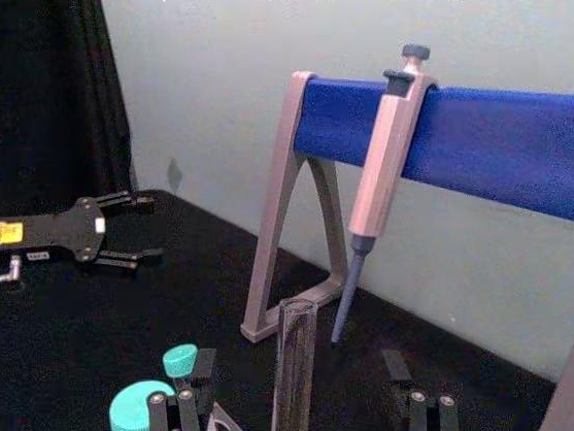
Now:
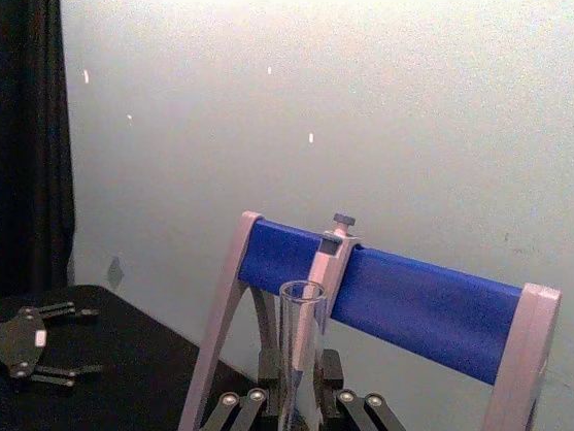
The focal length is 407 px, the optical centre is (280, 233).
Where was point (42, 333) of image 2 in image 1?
[101, 221]
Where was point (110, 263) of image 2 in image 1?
[168, 165]
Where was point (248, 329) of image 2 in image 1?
[309, 215]
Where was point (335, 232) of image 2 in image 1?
[405, 69]
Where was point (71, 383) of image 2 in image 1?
[134, 265]
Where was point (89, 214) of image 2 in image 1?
[140, 117]
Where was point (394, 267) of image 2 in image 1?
[481, 105]
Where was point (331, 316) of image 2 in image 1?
[401, 175]
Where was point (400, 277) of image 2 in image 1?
[489, 117]
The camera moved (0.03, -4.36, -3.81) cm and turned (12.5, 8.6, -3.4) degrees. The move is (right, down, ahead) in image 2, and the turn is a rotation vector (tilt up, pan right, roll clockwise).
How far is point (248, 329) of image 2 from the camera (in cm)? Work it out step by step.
Match in image 1: (309, 215)
Lens distortion: small
With the camera's turn undone = (309, 215) rotated by (-12.5, -8.6, 3.4) degrees = (246, 305)
Shift in y = 305 - 329 = -24 px
Pixels from centre = 305 - 233 = 72 px
Depth = (focal length · move down - pixels from centre · move ahead) / shift = (407 · (-4.36) - 72 · (-3.81)) / (-24) = (-1774.52 - (-274.32)) / (-24) = -1500.2 / (-24) = 62.5 cm
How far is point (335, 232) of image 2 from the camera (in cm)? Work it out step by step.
Match in image 1: (405, 69)
Lens distortion: small
With the camera's turn undone = (405, 69) rotated by (-12.5, -8.6, 3.4) degrees = (341, 174)
Shift in y = 174 - 232 = -58 px
Pixels from centre = 174 - 233 = -59 px
Depth = (focal length · move down - pixels from centre · move ahead) / shift = (407 · (-4.36) - (-59) · (-3.81)) / (-58) = (-1774.52 - 224.79) / (-58) = -1999.31 / (-58) = 34.5 cm
